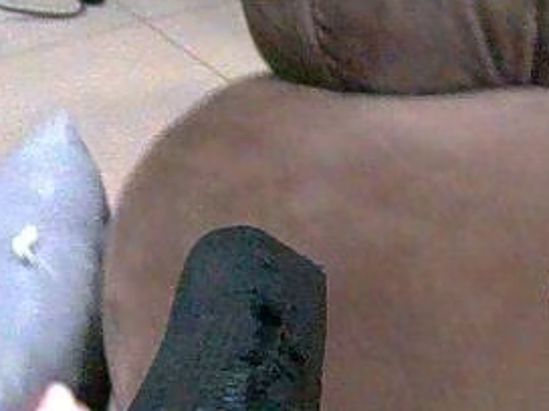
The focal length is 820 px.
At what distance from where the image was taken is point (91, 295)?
0.494 meters

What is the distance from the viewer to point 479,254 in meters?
0.422

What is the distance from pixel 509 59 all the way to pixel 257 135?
8.64 inches

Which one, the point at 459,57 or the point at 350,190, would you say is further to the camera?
the point at 459,57

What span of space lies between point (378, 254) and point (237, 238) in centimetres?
34.1

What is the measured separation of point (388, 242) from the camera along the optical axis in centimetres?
43.3

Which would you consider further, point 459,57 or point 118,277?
point 459,57

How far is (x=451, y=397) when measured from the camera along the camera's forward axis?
0.354 metres

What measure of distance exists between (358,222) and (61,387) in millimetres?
178

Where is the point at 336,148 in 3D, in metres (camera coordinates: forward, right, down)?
(0.521, 0.040, -0.036)

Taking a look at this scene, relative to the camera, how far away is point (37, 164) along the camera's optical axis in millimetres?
575

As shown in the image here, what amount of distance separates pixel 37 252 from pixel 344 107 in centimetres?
22.5

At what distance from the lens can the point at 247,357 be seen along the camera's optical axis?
0.226 ft

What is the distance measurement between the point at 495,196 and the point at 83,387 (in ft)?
0.834

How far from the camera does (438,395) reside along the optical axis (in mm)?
355

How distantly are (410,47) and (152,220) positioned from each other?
231mm

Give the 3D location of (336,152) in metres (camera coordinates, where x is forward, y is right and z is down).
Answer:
(0.515, 0.040, -0.033)

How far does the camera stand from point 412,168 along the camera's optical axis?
1.622 feet

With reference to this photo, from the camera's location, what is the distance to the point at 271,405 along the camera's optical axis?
0.066 meters

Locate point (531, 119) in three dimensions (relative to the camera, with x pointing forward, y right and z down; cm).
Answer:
(57.4, 18.7, -6.2)
